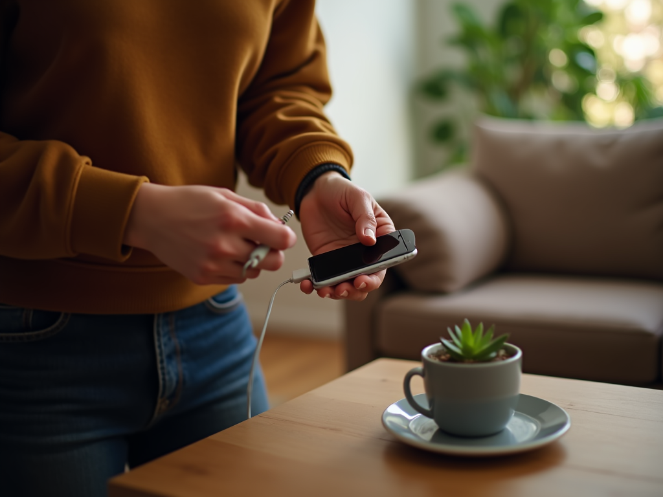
the gray ceramic mug @ (468, 392) length ... 11.2 cm
farther of the ribbed sweater cuff @ (103, 212) and the brown sofa cushion @ (449, 230) ... The brown sofa cushion
estimated width of the gray ceramic mug @ (468, 392) ... 7.1 cm
the gray ceramic mug @ (468, 392) depth ... 99.3 cm
